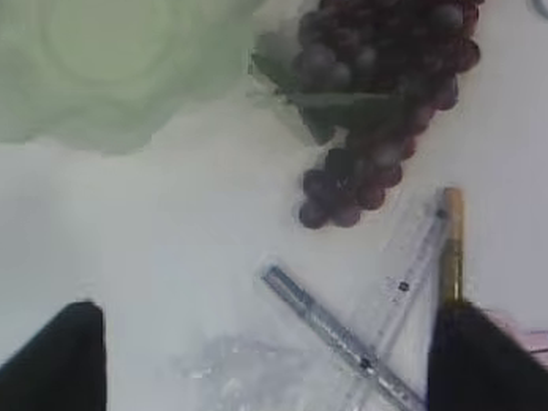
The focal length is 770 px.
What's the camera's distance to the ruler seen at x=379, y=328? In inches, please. Approx. 18.6 inches.
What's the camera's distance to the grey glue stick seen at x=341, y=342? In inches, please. Approx. 18.3 inches.
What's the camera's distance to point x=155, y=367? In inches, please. Approx. 18.6 inches.
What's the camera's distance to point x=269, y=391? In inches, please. Approx. 18.5 inches.
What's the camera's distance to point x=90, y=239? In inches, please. Approx. 19.3 inches.
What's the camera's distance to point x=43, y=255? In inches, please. Approx. 19.2 inches.
